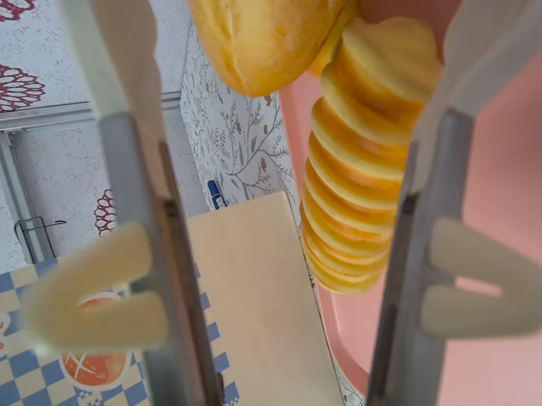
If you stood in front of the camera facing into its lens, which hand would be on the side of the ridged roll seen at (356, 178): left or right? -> left
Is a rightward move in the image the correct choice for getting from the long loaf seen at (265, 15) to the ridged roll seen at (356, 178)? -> yes
